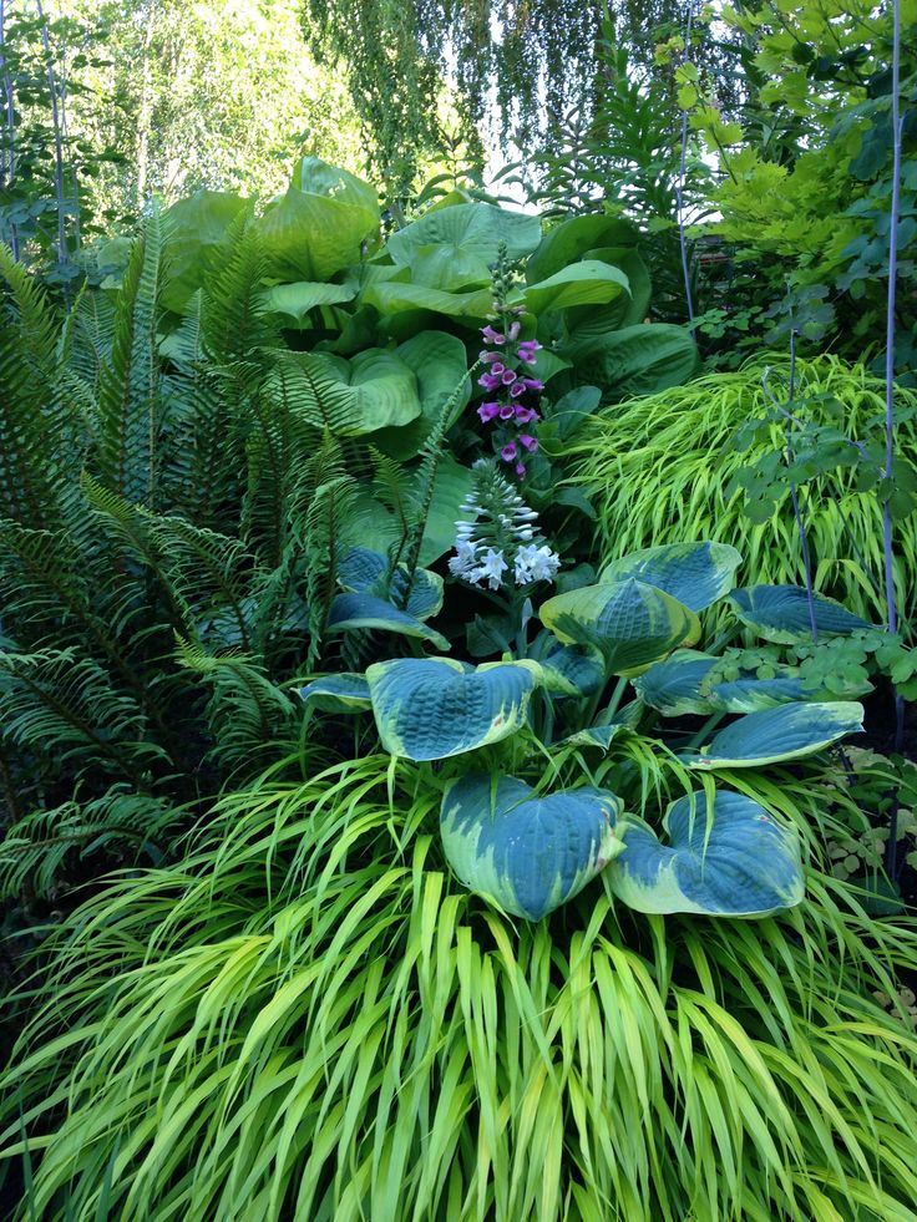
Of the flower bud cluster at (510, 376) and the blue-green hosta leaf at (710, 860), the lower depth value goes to the blue-green hosta leaf.
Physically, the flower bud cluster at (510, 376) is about 0.45 metres in length.
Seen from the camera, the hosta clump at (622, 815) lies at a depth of 2.02 metres.
